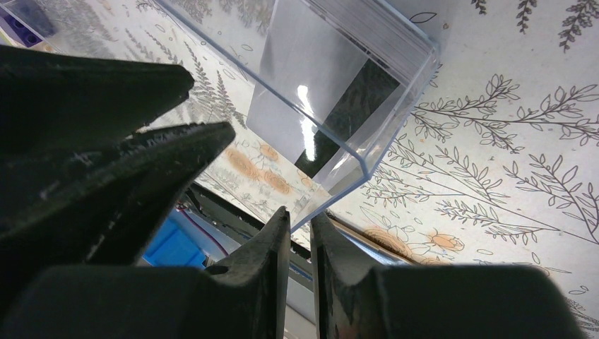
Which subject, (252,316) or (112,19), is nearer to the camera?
(252,316)

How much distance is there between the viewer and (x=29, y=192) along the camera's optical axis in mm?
63

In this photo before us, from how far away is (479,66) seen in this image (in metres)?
0.11

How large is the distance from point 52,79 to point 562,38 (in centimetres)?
14.6

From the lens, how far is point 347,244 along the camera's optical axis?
9.4 cm

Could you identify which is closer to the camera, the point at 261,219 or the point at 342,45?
the point at 342,45

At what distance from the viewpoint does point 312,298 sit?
510 mm

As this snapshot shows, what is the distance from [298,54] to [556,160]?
10.5 cm

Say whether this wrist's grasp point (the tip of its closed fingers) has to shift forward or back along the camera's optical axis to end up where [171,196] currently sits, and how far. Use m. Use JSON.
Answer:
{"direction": "back", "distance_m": 0.038}

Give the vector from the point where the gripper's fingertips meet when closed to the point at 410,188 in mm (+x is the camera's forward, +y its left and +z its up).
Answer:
(24, -62, 10)

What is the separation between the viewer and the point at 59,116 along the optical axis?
94mm

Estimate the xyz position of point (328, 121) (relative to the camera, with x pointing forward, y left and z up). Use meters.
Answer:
(0.125, -0.011, 0.021)

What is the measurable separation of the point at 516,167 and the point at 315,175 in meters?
0.09

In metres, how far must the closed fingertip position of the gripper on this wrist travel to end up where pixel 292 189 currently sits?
0.12

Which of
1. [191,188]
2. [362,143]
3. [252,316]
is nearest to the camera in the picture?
[252,316]

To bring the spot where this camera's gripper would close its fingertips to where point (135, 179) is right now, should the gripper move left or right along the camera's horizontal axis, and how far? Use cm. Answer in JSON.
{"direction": "left", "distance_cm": 4.9}

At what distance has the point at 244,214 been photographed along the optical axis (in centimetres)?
40.8

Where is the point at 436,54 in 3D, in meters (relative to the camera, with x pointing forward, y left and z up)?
(0.110, -0.049, 0.043)

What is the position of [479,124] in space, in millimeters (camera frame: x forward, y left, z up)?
(121, -71, 19)

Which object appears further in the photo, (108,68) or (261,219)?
(261,219)

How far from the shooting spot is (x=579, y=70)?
91 mm

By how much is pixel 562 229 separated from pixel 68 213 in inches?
7.29

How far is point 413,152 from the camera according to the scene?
0.15 metres

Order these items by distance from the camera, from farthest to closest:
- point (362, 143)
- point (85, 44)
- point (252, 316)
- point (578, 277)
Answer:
point (85, 44) > point (578, 277) > point (362, 143) > point (252, 316)

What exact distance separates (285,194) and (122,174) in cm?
20.0

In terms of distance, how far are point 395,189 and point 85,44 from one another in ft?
1.08

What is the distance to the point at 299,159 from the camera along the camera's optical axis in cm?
16.3
